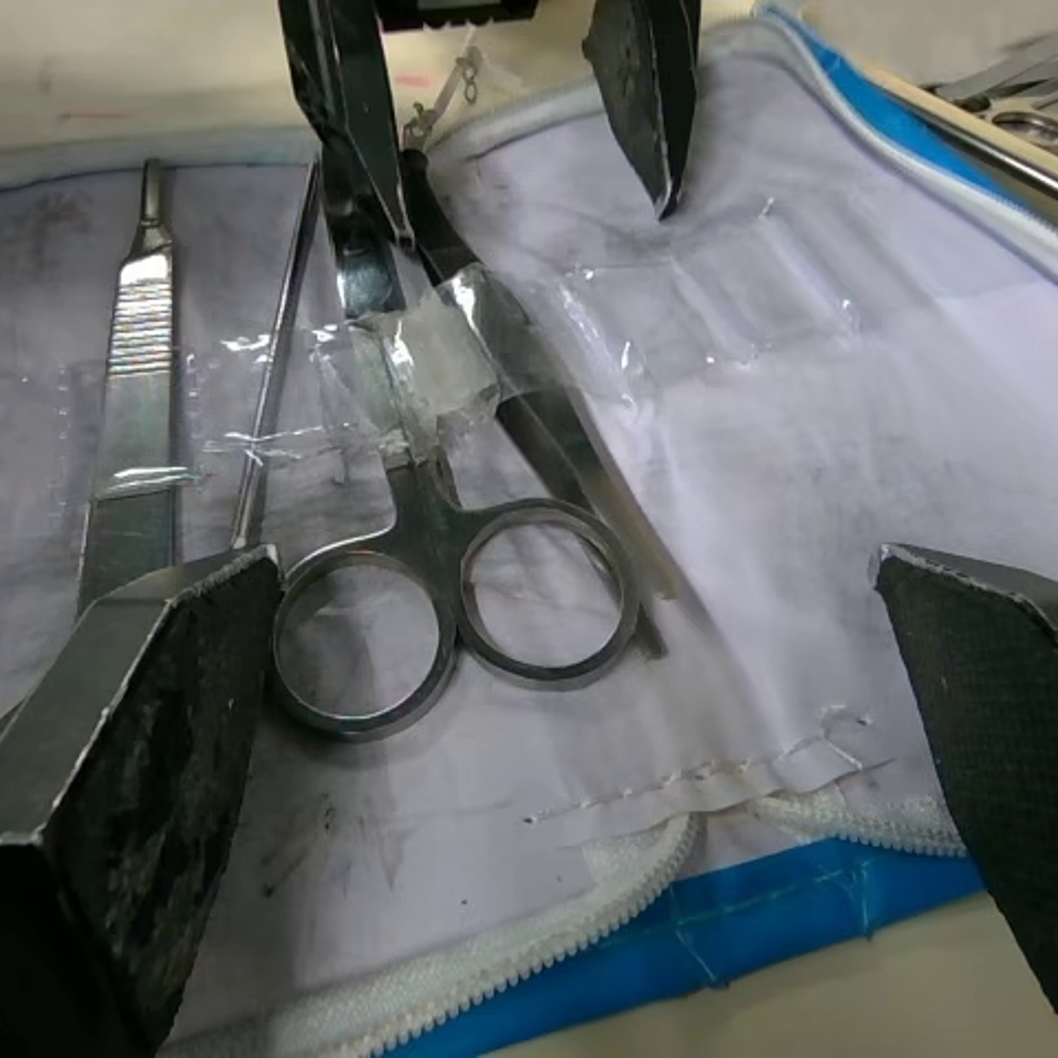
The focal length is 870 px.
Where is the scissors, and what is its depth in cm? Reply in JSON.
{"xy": [433, 545], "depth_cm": 10.2}
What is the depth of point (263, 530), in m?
0.10
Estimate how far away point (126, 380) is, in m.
0.12
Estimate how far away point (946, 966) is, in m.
0.08
